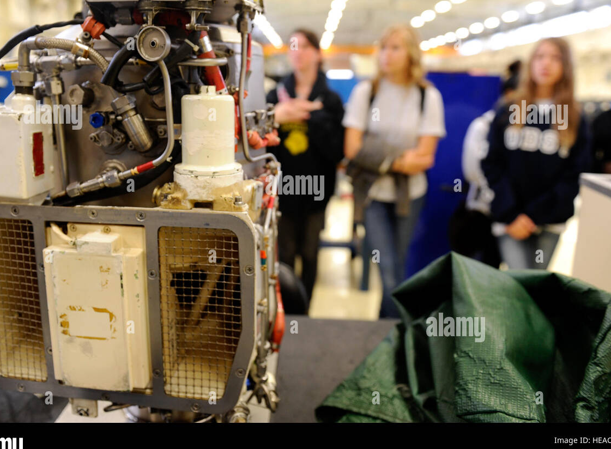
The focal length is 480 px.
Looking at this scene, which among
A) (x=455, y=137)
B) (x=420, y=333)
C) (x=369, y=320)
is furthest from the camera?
(x=455, y=137)

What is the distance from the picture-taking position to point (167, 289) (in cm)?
83

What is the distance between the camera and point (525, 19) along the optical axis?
12.4m

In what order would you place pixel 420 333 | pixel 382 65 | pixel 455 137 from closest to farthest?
pixel 420 333, pixel 382 65, pixel 455 137

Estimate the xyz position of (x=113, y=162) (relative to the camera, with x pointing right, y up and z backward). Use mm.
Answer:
(-350, 113, -856)

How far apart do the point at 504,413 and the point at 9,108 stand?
0.99 meters

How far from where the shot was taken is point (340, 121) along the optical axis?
7.74 feet

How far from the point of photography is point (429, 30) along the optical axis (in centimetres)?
1588

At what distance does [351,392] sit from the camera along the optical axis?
1018mm

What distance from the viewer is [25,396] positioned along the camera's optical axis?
3.60ft

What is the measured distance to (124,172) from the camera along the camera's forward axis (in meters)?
0.83

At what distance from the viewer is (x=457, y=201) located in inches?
130

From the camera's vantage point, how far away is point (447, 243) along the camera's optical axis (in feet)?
11.0

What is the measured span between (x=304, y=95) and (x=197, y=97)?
1659 mm

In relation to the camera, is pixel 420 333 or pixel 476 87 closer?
pixel 420 333

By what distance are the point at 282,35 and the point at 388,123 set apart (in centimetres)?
1583

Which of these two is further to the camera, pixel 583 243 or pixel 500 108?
pixel 500 108

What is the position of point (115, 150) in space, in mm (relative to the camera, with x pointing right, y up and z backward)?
(-347, 136, -857)

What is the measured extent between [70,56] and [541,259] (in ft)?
6.64

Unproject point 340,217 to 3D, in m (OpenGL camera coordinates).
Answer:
(0.43, 0.09, -5.86)

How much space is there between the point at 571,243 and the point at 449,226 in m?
2.83

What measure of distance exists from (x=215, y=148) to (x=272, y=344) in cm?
54

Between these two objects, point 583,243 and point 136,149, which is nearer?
point 136,149
